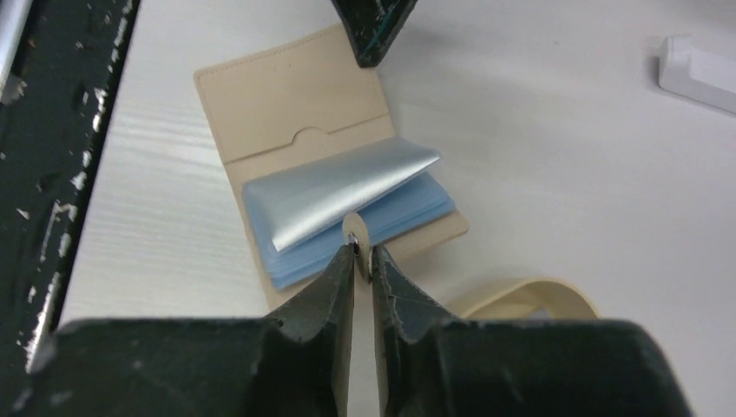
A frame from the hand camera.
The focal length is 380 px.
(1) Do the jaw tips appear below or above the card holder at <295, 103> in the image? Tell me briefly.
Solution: The jaw tips appear below the card holder at <295, 103> in the image.
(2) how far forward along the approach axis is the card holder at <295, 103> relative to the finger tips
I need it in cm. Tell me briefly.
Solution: The card holder at <295, 103> is 11.4cm ahead.
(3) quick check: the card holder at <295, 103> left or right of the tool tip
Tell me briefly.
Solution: Left, judging by the image.
